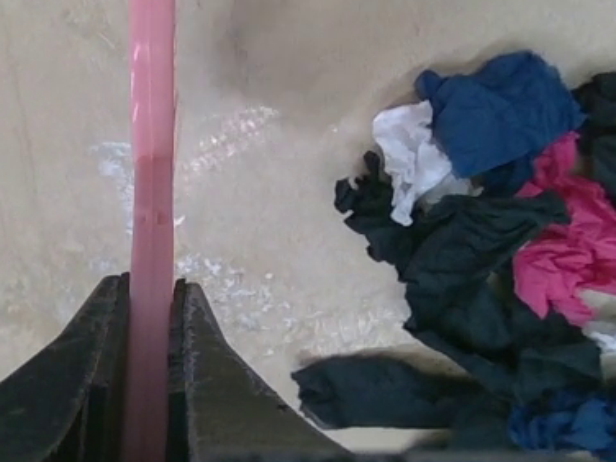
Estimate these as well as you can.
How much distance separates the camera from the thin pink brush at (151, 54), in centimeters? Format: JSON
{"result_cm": 14.4}
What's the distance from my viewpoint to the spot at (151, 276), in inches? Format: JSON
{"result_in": 5.2}
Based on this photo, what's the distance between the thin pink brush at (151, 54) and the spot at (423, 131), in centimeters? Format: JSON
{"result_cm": 15.6}
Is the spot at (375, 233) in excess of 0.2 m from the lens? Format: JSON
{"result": true}
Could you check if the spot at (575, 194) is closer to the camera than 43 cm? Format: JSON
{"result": true}
